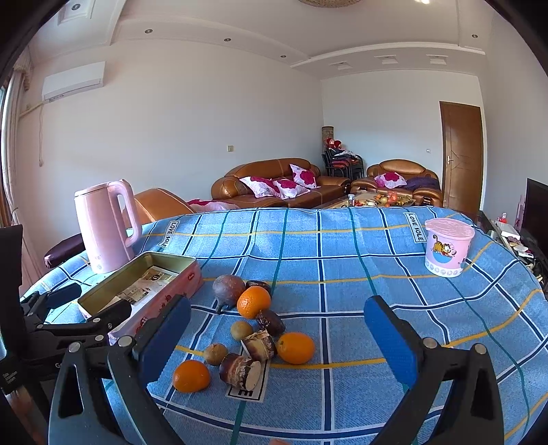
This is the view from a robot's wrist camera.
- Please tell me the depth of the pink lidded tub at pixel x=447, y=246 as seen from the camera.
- 263mm.
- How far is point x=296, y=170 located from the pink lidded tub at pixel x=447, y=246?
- 3038mm.
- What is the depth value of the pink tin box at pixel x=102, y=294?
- 268mm.
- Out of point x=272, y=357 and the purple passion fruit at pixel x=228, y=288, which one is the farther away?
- The purple passion fruit at pixel x=228, y=288.
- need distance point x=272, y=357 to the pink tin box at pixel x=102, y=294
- 313mm.
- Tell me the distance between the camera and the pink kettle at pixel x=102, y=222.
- 375mm.
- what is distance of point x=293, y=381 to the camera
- 169mm.
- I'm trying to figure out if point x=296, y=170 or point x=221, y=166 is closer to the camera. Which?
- Point x=221, y=166.
